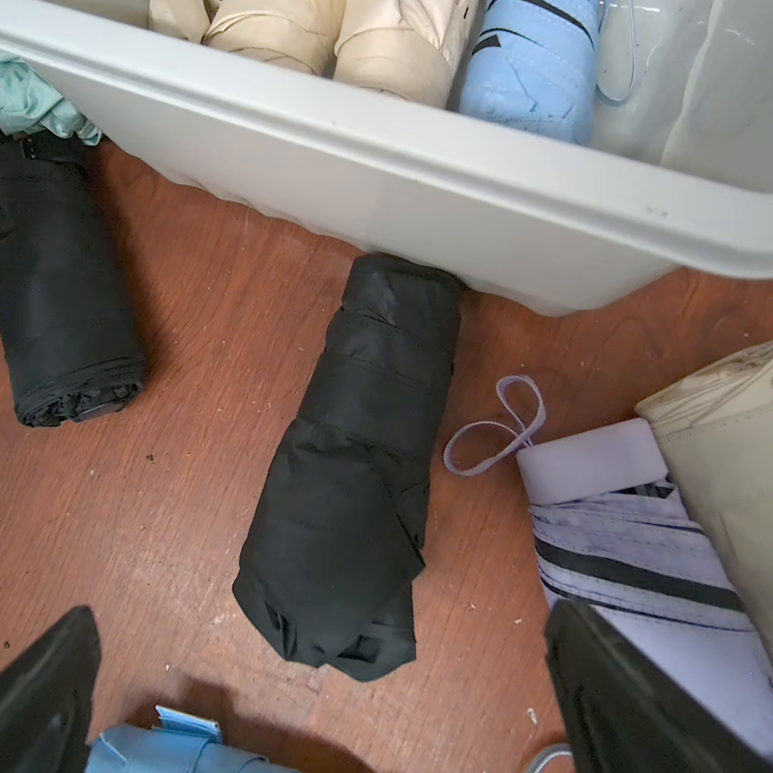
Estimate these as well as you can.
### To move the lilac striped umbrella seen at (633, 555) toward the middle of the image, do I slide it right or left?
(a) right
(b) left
b

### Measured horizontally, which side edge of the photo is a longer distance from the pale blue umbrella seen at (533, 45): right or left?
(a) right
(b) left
b

